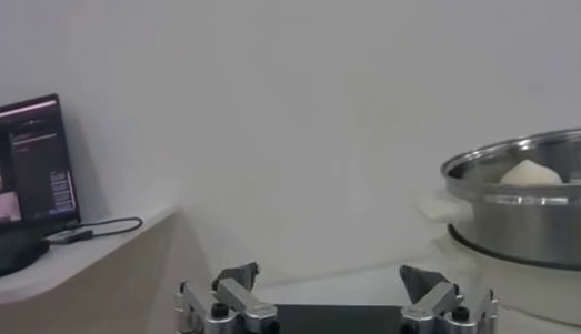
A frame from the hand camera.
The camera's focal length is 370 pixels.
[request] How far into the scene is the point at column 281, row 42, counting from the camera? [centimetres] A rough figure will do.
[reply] 67 centimetres
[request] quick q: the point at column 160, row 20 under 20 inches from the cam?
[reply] no
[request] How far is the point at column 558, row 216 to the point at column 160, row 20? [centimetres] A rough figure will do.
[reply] 69 centimetres
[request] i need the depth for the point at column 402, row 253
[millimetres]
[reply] 701 millimetres
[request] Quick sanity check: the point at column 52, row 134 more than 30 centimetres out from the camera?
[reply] yes
